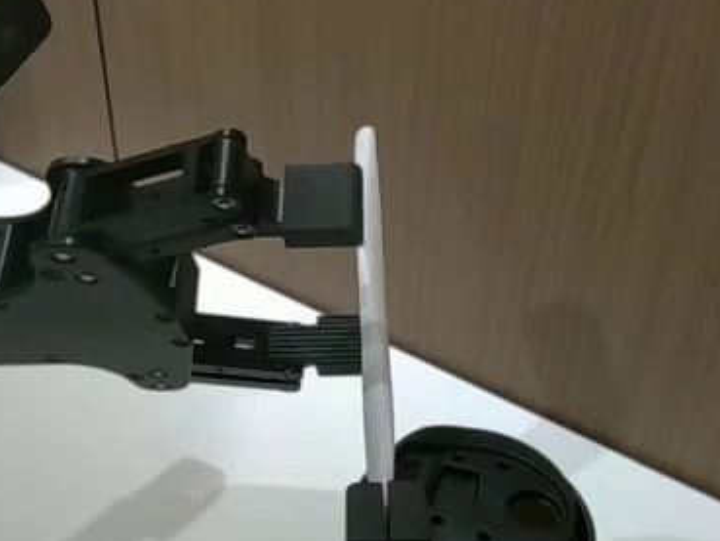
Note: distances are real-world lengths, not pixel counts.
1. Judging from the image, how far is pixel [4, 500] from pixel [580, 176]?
33.6 cm.
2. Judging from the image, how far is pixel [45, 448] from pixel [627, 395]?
32.2 cm.
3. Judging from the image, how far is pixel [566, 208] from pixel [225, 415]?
22.3 cm.
